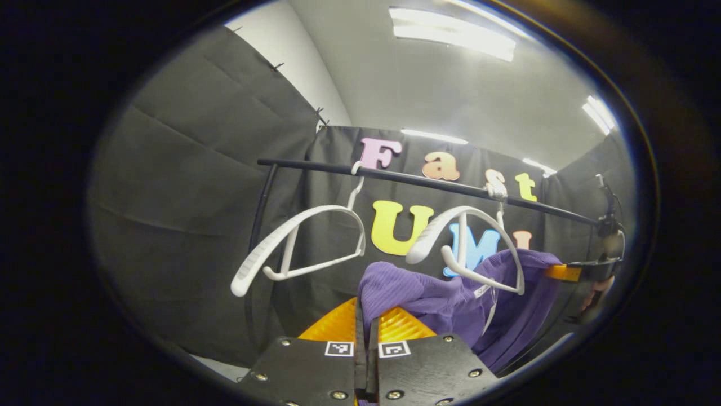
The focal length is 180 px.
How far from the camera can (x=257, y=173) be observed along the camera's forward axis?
78.2cm

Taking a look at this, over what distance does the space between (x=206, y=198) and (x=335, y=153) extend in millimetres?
807

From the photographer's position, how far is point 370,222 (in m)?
0.97

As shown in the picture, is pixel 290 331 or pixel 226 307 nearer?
pixel 226 307

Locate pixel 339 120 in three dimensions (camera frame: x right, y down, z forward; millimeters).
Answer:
(-259, -1175, 1944)

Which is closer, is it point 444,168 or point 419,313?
point 419,313

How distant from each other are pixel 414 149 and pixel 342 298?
1055mm

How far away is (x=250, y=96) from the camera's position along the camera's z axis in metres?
0.62

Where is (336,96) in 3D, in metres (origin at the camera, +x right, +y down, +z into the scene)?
(-0.286, -1.481, 1.744)

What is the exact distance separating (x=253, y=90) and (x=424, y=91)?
71.79 inches

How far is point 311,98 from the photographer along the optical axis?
1237mm

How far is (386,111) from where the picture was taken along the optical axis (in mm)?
2124

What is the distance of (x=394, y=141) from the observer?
1087 millimetres

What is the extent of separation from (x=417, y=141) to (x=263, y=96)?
1000 mm

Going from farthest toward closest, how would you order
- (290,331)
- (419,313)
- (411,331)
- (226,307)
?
(290,331), (226,307), (419,313), (411,331)

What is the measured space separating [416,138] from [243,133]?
1031mm

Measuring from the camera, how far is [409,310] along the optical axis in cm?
11.9

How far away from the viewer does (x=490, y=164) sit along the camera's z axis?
38.50 inches

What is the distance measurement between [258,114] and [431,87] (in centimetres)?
182.7

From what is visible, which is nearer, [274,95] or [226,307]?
[226,307]

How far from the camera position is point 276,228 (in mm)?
877

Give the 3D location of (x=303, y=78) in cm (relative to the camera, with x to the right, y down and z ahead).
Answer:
(-46.5, -117.9, 104.5)

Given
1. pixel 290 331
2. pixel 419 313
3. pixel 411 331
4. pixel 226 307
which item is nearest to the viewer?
pixel 411 331
